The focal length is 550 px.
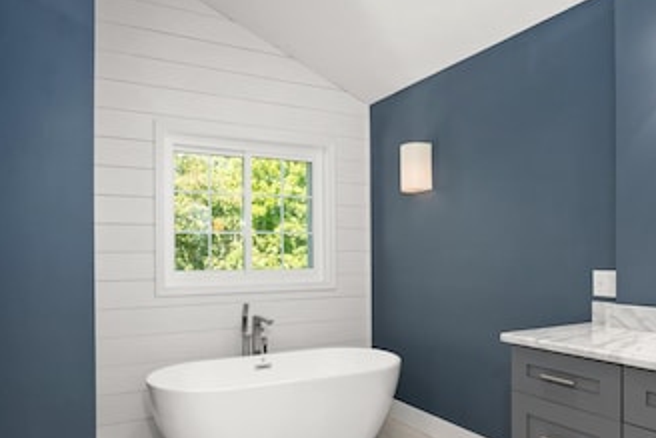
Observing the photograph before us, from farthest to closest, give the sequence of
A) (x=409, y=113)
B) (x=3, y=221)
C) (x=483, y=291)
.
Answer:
1. (x=409, y=113)
2. (x=483, y=291)
3. (x=3, y=221)

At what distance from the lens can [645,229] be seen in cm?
226

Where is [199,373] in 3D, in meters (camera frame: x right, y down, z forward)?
(-0.75, 0.91, 3.24)

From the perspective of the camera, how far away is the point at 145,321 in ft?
11.5

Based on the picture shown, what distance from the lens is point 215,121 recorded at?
380cm

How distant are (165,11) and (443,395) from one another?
3041 millimetres

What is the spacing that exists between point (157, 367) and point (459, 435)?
193 centimetres

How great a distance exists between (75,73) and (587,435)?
2.43 m

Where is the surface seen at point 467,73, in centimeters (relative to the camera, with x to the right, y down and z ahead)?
(83, -86, 333)

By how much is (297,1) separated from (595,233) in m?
2.20

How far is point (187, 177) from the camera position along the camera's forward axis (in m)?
3.81

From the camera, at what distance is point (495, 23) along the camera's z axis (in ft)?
9.76

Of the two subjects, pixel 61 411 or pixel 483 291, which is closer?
pixel 61 411

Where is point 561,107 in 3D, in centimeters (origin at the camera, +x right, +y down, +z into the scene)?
(116, -55, 274)

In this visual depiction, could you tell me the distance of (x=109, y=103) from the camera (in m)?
3.49

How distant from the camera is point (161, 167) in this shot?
11.9 ft

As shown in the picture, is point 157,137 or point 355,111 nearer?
point 157,137

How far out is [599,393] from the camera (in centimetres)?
181

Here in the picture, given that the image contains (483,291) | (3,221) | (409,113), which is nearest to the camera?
(3,221)

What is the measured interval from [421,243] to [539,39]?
1.45 meters

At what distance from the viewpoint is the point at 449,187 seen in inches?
136

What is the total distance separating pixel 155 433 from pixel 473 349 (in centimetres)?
206

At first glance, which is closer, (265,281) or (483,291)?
(483,291)
